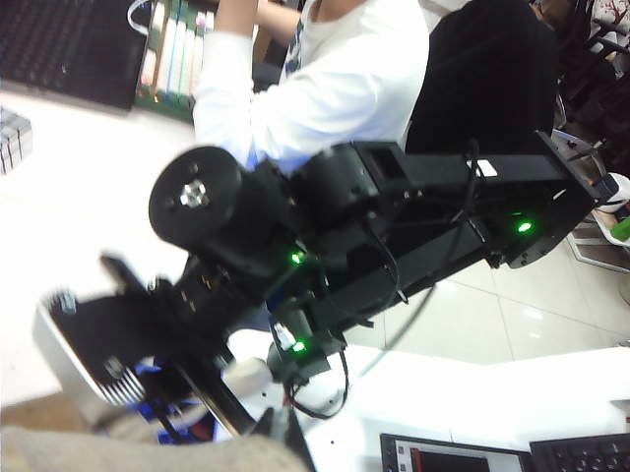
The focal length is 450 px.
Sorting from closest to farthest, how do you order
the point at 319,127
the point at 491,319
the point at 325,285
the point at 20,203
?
the point at 325,285, the point at 20,203, the point at 319,127, the point at 491,319

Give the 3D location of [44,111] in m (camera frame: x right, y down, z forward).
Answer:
(-0.434, -0.196, 0.699)

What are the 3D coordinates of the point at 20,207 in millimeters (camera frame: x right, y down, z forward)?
(-398, -38, 589)

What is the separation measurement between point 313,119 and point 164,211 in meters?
0.503

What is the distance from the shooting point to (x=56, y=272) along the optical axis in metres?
0.558

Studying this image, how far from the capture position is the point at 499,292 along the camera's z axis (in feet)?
6.447

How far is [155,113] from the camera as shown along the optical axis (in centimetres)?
79.8

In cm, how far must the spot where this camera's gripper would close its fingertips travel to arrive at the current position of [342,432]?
53.2

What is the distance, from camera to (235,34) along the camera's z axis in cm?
72.9

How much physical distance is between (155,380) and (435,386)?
0.495m

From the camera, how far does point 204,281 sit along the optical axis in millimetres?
305

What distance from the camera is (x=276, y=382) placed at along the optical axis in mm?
575

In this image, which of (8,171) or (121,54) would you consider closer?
(8,171)

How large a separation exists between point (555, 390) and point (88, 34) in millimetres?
999

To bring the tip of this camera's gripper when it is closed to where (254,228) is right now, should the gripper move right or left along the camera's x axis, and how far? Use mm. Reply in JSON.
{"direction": "left", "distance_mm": 30}

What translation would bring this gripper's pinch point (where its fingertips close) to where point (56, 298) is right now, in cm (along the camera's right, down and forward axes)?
(-14.2, -0.3, 15.9)

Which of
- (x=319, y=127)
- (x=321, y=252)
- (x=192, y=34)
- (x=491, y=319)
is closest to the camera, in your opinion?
(x=321, y=252)

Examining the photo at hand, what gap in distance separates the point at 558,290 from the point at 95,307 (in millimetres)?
2281

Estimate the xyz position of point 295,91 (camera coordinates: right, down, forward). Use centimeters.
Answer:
(-4.5, -23.5, 72.2)

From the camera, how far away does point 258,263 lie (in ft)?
0.902

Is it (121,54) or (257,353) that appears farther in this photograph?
(121,54)

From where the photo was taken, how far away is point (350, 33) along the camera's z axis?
736 millimetres

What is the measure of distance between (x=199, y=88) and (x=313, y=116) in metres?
0.194

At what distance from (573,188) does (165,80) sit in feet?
2.274

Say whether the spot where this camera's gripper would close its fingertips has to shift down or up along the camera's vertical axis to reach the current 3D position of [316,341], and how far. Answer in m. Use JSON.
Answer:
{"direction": "down", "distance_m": 0.077}

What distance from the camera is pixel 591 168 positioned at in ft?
10.102

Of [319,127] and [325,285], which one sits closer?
[325,285]
